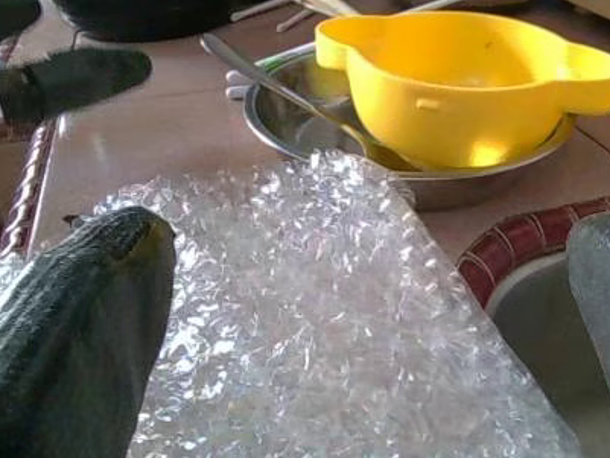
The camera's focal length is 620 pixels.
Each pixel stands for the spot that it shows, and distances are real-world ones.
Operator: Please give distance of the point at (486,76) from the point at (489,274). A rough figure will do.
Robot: ~5 in
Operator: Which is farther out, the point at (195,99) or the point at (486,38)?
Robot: the point at (195,99)
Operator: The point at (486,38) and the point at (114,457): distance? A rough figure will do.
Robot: Close to 12 in.
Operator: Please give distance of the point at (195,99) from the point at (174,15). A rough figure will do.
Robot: Somewhere around 5 in.
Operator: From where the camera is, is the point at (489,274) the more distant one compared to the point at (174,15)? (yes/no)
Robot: no
